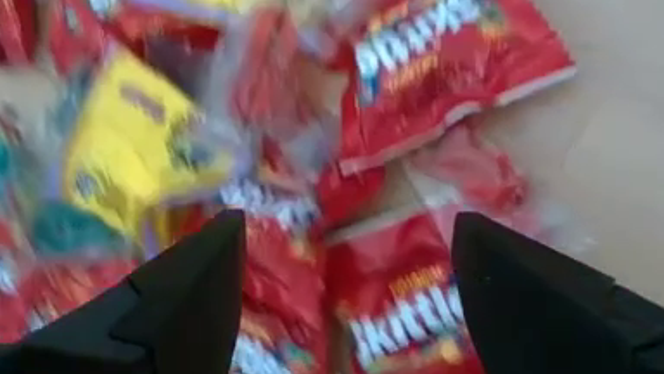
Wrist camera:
Would it be wrong to deny that the yellow packet at 146,160 is to the right of the red packet at 460,51, from the camera's perspective?

No

Someone sees this photo reflected in a mirror. Which half, right or left, should they look at to find the yellow packet at 146,160?

Right

A crop window starts centred on the image; to move it farther from the red packet at 460,51, should it slide right or left?

Left

